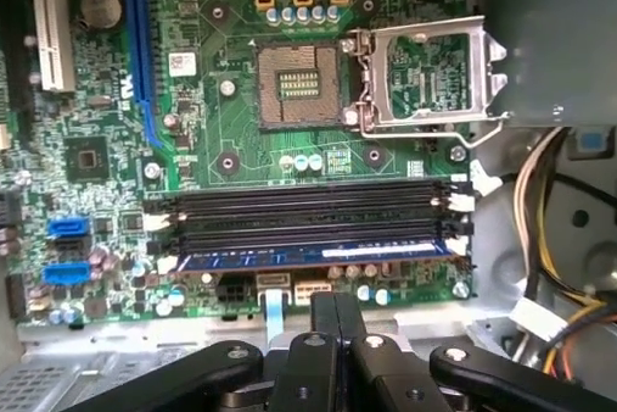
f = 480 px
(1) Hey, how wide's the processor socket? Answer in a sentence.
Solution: My estimate is 1.6 inches.
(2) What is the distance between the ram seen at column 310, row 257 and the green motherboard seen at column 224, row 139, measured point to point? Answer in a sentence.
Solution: My estimate is 2.9 inches.
